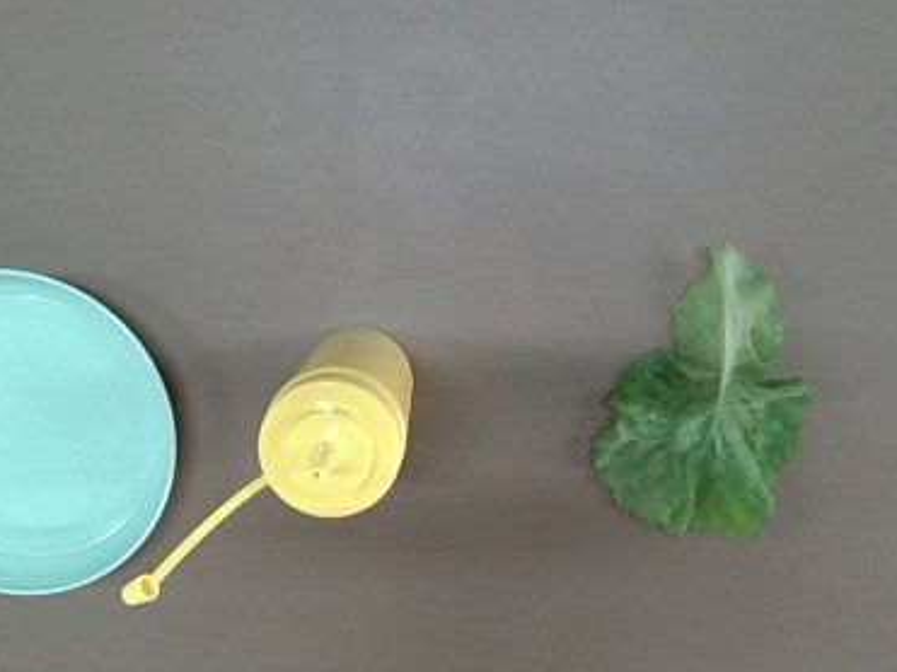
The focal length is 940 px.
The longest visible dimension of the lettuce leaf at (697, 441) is 151 millimetres.
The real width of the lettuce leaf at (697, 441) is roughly 105 millimetres.
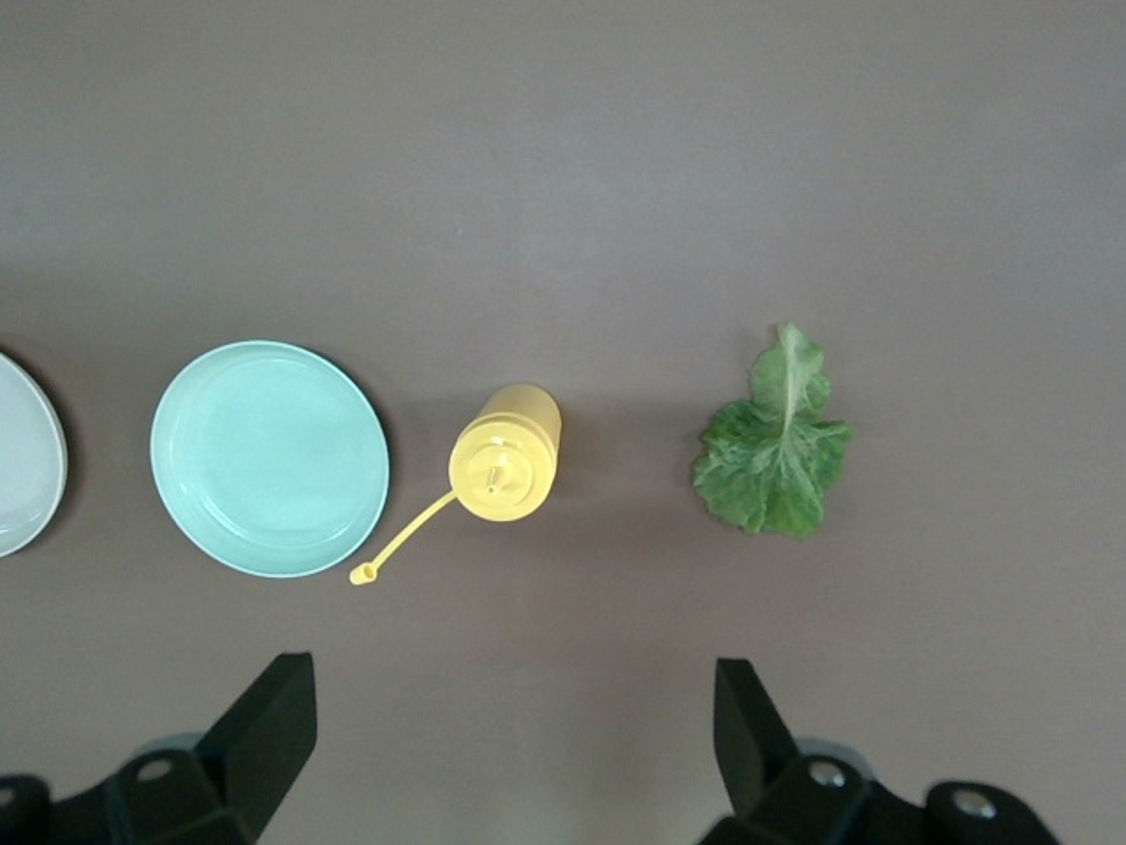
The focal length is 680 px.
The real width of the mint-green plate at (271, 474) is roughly 194 millimetres.
